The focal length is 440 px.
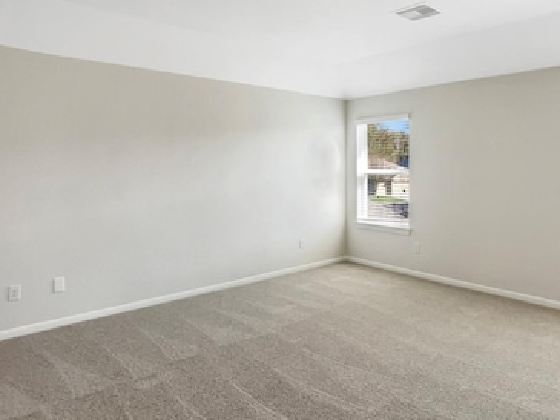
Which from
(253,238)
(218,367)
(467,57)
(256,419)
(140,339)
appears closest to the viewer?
(256,419)

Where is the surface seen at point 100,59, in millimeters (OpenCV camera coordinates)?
(-1575, -1331, 4194)

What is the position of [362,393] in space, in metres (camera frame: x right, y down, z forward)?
(0.52, 1.15, 2.65)

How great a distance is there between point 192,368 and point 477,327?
2421mm

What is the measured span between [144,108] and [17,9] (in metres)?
1.26

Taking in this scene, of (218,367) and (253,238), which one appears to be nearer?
(218,367)

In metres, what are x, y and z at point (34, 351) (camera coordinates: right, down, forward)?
(-1.84, 1.09, 3.48)

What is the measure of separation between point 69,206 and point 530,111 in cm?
448

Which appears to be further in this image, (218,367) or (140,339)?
(140,339)

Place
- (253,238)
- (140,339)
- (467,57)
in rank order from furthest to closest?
(253,238)
(467,57)
(140,339)

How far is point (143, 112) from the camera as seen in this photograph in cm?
451

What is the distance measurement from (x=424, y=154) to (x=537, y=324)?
241 centimetres

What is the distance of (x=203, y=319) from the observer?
162 inches

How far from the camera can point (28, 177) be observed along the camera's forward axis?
12.7ft

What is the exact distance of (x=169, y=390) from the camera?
9.18 feet

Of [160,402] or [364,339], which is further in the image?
[364,339]

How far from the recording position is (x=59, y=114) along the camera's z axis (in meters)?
4.02

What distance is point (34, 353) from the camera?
11.3 ft

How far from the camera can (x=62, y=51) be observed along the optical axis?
157 inches

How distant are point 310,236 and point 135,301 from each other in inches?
96.8

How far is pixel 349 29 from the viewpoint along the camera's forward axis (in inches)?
161

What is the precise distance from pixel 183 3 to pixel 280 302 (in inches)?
111

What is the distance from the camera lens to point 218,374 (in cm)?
298
